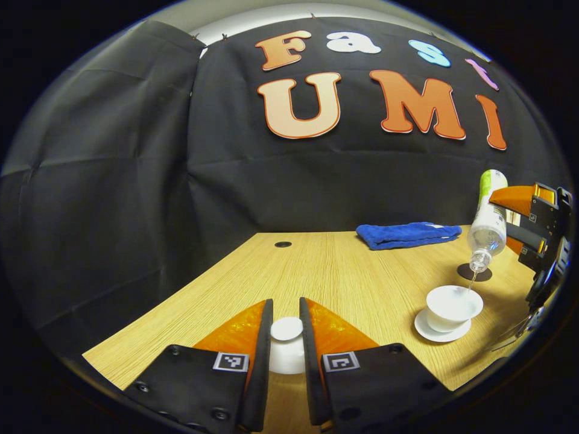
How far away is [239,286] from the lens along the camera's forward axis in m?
0.365

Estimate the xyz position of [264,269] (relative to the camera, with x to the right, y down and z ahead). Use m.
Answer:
(-0.062, 0.147, 0.460)

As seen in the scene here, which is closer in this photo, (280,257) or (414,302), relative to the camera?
(414,302)

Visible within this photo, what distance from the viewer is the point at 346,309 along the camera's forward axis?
27.4 centimetres

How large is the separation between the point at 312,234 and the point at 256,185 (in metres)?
0.307

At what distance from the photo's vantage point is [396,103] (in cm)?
52.0

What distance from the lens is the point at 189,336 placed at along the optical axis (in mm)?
194

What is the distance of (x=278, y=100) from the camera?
63.3 cm

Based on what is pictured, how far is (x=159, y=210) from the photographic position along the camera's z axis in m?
0.515

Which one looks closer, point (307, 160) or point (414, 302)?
point (414, 302)

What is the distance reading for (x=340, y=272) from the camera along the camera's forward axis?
1.375 feet

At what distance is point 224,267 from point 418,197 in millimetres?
719

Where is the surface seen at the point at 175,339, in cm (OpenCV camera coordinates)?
(-15.7, 19.4, 18.2)

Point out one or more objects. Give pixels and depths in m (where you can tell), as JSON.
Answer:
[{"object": "coaster", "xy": [474, 273]}, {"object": "cup", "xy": [453, 306]}, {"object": "lid", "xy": [286, 343]}, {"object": "wooden table", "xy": [343, 277], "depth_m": 0.391}, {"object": "bottle", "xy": [487, 223]}, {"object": "blue towel", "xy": [408, 234], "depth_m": 0.531}]

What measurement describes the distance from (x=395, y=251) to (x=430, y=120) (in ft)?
1.898

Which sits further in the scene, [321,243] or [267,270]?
[321,243]

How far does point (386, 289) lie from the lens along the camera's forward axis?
319 mm

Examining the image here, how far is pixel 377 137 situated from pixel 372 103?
0.512 feet
